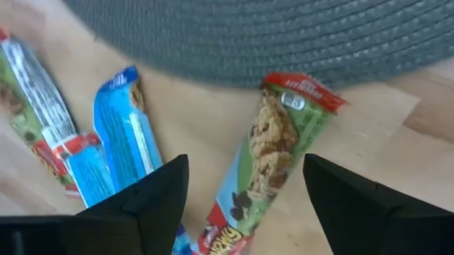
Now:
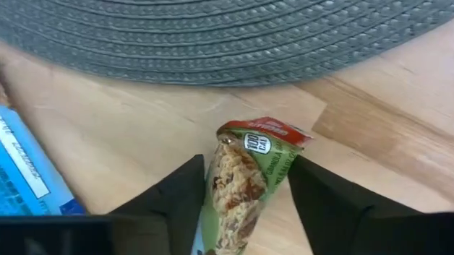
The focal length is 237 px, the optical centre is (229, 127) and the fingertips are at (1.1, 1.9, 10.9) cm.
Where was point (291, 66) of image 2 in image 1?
[381, 65]
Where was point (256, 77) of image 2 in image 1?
[345, 78]
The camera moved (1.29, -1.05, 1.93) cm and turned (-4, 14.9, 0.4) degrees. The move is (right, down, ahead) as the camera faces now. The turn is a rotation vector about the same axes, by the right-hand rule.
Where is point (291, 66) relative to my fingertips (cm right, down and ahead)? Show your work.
In image 1: (381, 65)
Lens distortion: small, but the parallax is too slight for a reliable depth
Depth ≈ 9.4 cm
Right of the camera = (x − centre x) × depth / focal length = (291 − 229) × 9.4 / 237 = 2.5 cm
Down from the camera = (y − centre y) × depth / focal length = (66 − 127) × 9.4 / 237 = -2.4 cm
Offset = (right, down, depth) − fingertips = (2.5, -2.4, 9.4) − (1.1, 1.9, 10.9) = (1.4, -4.3, -1.5) cm
Between the fingers? no
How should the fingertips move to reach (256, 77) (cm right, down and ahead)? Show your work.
In image 1: (345, 78)
Lens distortion: small
Without the rotation = (345, 78) rotated by (4, -14.9, -0.4) degrees = (277, 65)
Shift in x = 277 − 256 = 21 px
Pixels from centre = 277 − 229 = 48 px
Depth = (focal length × move right − pixels from centre × move ahead) / shift = (237 × 1.29 − 48 × 1.93) / 21 = (305.73 − 92.64) / 21 = 213.09 / 21 = 10.1 cm
Right of the camera = (x − centre x) × depth / focal length = (256 − 229) × 10.1 / 237 = 1.2 cm
Down from the camera = (y − centre y) × depth / focal length = (77 − 127) × 10.1 / 237 = -2.1 cm
Offset = (right, down, depth) − fingertips = (1.2, -2.1, 10.1) − (1.1, 1.9, 10.9) = (0.1, -4.0, -0.8) cm
Between the fingers? no
